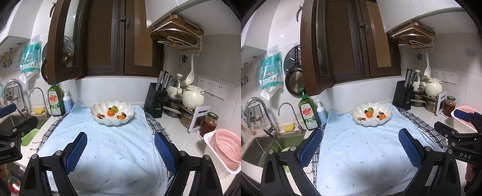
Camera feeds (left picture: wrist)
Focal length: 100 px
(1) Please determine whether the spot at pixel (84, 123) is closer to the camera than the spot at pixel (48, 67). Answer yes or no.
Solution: no
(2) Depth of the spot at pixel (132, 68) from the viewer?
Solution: 76.8 cm
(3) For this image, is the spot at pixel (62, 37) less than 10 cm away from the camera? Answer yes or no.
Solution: no
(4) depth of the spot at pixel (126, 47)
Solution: 70.5 cm
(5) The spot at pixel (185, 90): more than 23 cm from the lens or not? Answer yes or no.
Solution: yes
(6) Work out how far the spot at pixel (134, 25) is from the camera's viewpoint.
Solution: 64.9 cm
